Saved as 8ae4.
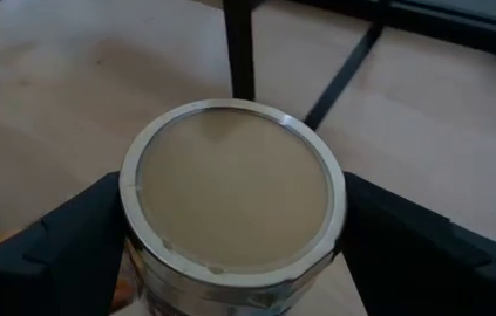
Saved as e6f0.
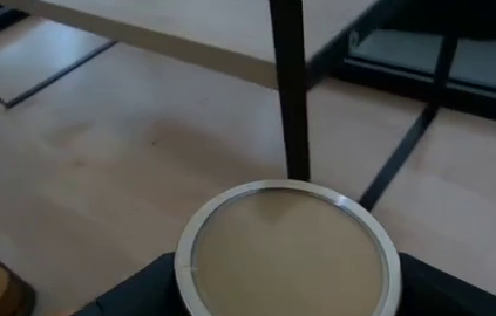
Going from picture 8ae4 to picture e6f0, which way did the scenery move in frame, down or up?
down

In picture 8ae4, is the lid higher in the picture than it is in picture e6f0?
yes

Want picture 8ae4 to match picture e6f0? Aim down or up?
up

